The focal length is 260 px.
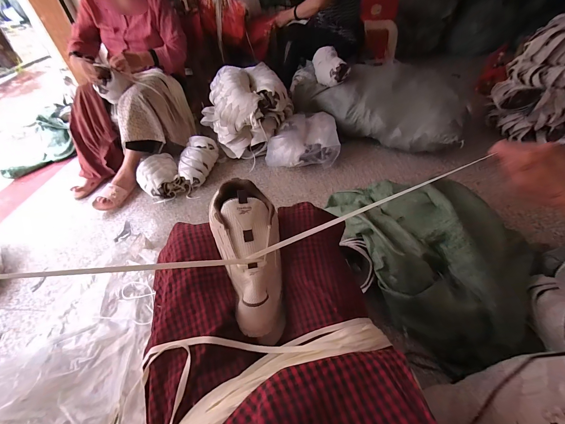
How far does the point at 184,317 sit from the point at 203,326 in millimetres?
37

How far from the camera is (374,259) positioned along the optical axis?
2.473 ft

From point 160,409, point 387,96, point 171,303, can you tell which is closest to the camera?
point 160,409

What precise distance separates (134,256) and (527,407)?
1124mm

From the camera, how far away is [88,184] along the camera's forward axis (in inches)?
49.30

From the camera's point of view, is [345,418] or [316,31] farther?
[316,31]

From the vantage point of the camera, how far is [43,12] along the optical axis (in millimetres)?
1437

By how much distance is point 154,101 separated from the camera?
3.834 ft

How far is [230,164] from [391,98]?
884mm

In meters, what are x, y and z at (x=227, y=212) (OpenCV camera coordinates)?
(-0.092, 0.001, 0.428)

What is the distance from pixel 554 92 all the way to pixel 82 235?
2106 mm

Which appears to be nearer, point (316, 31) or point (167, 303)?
point (167, 303)

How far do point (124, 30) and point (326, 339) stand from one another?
154.2 cm

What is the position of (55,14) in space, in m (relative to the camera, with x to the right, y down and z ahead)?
(-1.281, -1.113, 1.440)

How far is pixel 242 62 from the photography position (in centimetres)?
183.1

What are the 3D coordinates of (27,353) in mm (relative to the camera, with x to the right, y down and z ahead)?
(-698, 387, 699)

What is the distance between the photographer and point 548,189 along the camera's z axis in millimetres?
353

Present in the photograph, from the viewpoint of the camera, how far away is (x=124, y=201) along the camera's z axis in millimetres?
1186

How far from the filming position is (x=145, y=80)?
1.177 metres

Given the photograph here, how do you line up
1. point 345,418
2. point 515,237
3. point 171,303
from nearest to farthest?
point 345,418 < point 171,303 < point 515,237

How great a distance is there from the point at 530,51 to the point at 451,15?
1.217 m

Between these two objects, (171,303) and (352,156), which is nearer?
(171,303)

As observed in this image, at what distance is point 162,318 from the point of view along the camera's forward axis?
38.7cm
